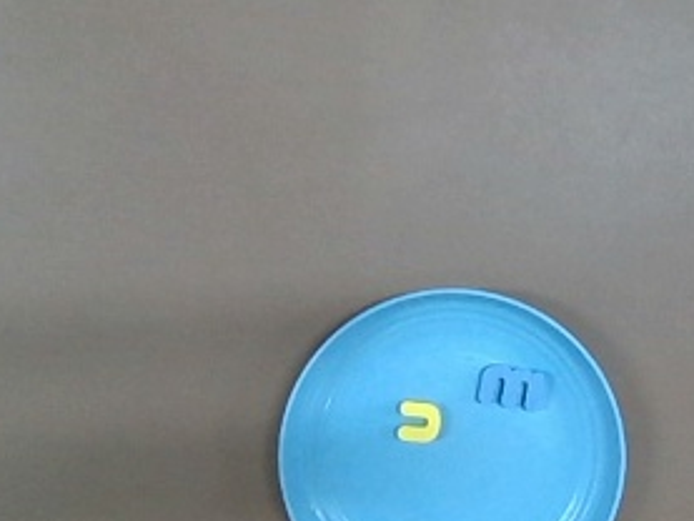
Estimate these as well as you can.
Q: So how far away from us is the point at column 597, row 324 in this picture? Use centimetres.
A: Its depth is about 55.6 cm.
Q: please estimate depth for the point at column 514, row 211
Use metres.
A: 0.559 m, roughly.
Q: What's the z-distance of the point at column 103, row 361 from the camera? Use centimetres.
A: I'd say 60.1 cm.
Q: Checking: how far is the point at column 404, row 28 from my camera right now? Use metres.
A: Depth: 0.562 m.
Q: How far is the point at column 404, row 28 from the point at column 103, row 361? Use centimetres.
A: They're about 26.5 cm apart.
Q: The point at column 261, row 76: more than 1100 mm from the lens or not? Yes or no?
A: no
